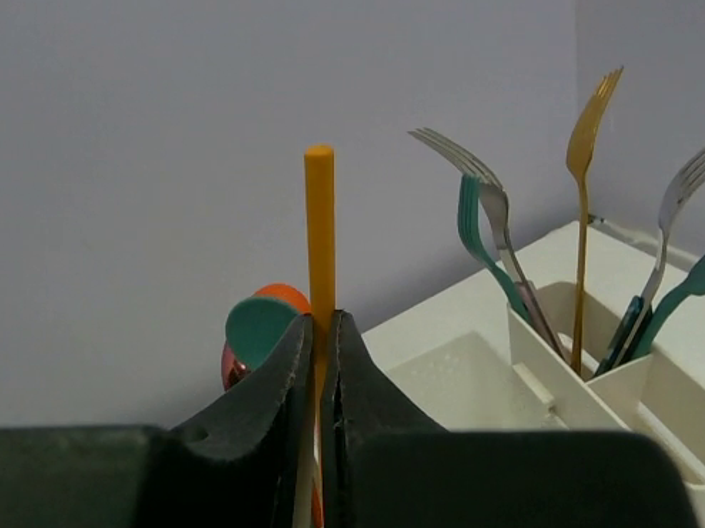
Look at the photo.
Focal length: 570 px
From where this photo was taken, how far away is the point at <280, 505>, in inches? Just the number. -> 2.4
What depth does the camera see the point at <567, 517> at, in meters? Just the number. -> 0.031
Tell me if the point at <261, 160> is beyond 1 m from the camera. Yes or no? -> No
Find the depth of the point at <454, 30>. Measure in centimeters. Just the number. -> 48.7
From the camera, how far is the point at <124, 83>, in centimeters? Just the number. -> 38.9
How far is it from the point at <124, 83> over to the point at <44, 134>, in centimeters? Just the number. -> 6.5
